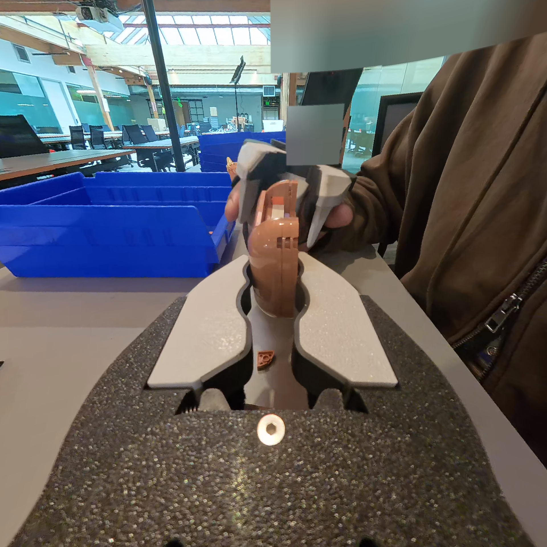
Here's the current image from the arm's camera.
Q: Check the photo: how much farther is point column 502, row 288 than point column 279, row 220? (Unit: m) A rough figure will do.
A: Point column 502, row 288 is 0.09 m farther back.
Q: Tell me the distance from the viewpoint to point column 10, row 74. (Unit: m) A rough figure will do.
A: Point column 10, row 74 sits about 4.78 m away.
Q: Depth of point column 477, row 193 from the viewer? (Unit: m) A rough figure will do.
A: Estimated at 0.21 m.
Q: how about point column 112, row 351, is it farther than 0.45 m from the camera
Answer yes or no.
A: No
